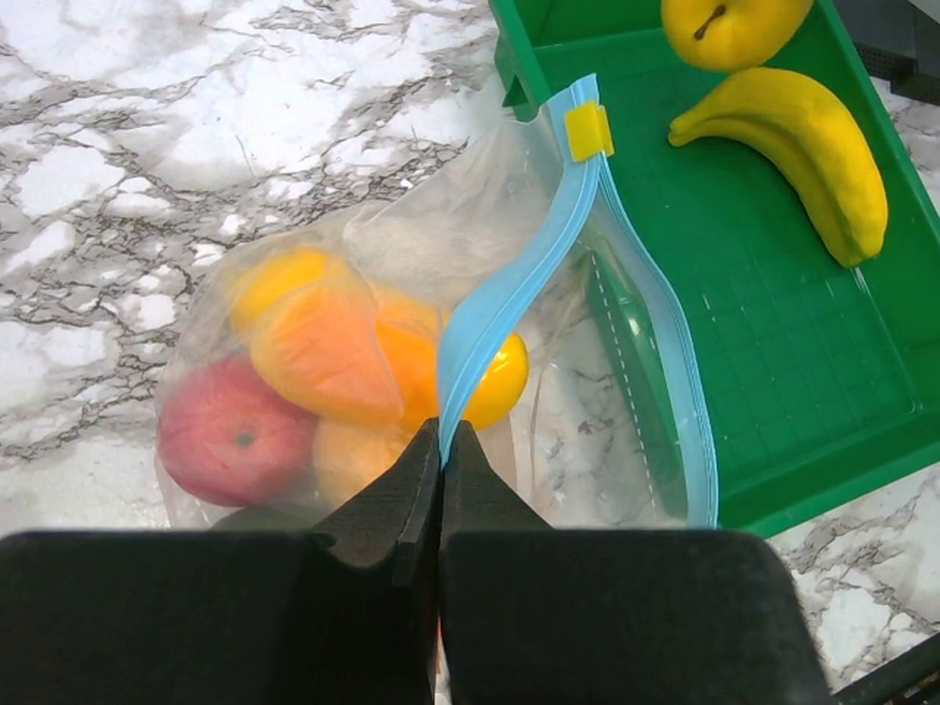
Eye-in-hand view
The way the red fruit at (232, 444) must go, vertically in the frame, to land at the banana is up.
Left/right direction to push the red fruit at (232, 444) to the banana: right.
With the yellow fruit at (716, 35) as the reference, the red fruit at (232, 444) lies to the left in the picture.
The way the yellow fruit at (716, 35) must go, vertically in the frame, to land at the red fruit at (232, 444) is down.
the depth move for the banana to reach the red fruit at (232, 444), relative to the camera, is closer
